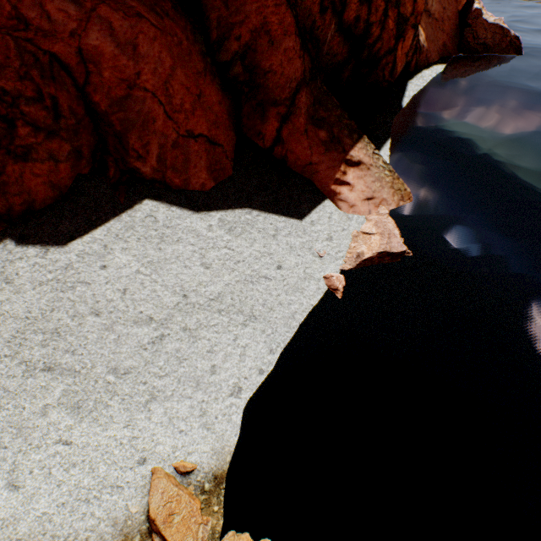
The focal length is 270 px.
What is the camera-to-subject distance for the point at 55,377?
623 centimetres

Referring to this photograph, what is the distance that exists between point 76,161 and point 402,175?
1277 cm

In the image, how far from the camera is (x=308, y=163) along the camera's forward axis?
424 inches

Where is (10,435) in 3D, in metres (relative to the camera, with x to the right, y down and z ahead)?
(-5.43, 3.45, 5.65)

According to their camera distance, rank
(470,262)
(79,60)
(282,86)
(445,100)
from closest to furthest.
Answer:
(79,60) < (470,262) < (282,86) < (445,100)

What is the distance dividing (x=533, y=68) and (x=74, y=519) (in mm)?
33792

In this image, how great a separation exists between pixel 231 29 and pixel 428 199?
1014cm

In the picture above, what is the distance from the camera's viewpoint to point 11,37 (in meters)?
7.11

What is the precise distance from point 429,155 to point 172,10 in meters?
12.4

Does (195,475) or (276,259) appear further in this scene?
(276,259)

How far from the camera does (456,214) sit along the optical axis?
11000 mm

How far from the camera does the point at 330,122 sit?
1121 cm

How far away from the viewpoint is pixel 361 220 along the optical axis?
10672 millimetres

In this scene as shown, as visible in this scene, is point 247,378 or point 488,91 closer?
point 247,378

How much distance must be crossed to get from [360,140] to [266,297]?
805 centimetres

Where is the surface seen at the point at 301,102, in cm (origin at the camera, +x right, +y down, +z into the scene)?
(120, -651, 1049)

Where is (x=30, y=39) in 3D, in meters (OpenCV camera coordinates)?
(-6.38, -6.14, 7.18)

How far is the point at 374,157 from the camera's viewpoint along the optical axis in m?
11.4

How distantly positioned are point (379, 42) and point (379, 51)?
1.31ft

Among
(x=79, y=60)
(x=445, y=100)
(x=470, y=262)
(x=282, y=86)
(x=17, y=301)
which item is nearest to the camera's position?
(x=17, y=301)

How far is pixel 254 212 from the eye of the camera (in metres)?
9.34

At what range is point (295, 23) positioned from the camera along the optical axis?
33.0 ft

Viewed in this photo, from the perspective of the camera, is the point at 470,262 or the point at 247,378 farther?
the point at 470,262
